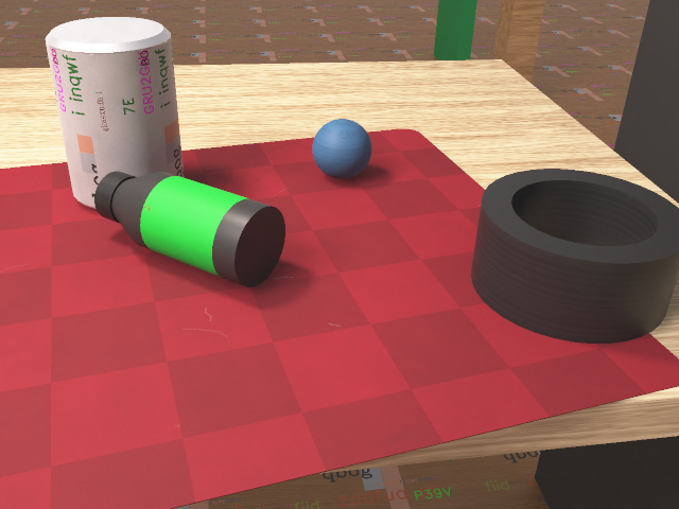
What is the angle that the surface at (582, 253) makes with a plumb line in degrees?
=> 89
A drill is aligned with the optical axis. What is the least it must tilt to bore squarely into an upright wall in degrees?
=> 31
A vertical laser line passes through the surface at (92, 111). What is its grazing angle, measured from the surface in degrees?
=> 0
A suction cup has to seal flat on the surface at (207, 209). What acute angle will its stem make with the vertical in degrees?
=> 29
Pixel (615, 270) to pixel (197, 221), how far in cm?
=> 21.2
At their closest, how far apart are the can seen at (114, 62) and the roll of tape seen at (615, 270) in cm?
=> 20.2
